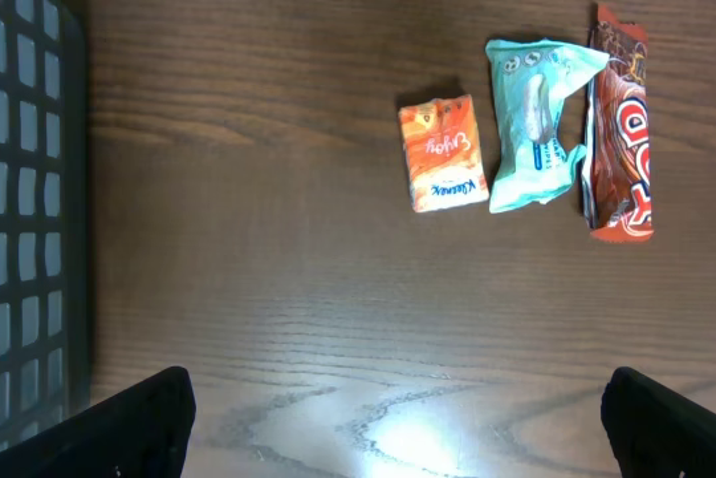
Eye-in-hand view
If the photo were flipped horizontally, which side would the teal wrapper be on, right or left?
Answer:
Left.
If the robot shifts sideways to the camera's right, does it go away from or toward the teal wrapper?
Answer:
Toward.
